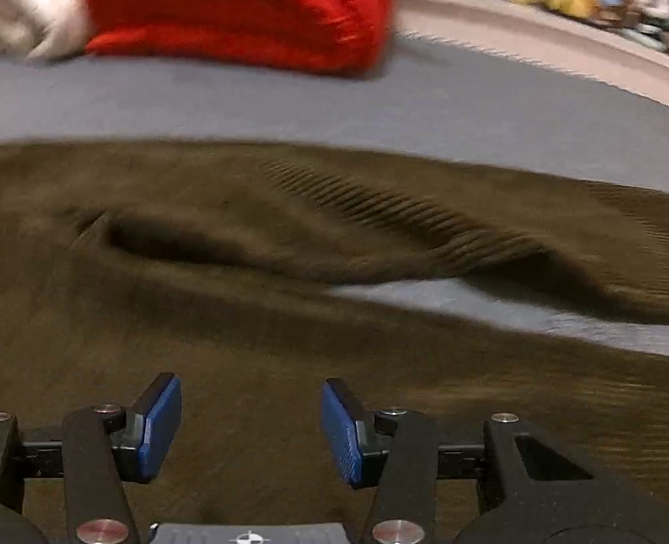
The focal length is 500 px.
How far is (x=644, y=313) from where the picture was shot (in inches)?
13.11

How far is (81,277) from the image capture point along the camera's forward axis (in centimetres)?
27.3

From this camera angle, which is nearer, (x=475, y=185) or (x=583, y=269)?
(x=583, y=269)

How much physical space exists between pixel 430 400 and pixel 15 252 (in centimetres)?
26.9

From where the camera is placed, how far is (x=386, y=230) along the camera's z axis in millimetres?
365

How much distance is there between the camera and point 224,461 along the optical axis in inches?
8.21

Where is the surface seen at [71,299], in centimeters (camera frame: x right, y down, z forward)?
(-15.3, 1.7, 26.5)

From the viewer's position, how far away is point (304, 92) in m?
0.706

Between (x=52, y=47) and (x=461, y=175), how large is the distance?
820 millimetres

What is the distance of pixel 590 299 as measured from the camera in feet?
1.087

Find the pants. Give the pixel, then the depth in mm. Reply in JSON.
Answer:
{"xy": [188, 256], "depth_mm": 305}

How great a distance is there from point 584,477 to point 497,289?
0.916 ft

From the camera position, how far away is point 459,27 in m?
1.144

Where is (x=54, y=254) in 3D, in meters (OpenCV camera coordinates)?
(-0.173, -0.011, 0.277)

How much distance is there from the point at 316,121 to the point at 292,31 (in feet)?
0.829

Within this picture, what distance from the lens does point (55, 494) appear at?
6.31 inches

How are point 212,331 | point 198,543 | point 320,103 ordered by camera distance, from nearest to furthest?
point 198,543 → point 212,331 → point 320,103
